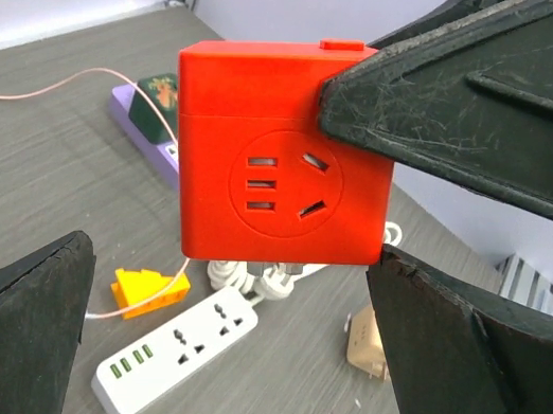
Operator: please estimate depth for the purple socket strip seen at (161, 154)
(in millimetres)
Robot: 543
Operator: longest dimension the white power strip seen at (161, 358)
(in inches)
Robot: 6.3
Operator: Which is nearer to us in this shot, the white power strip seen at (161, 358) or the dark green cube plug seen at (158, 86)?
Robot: white power strip
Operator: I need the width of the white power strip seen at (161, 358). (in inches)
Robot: 1.9
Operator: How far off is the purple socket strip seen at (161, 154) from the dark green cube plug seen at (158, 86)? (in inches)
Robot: 3.1
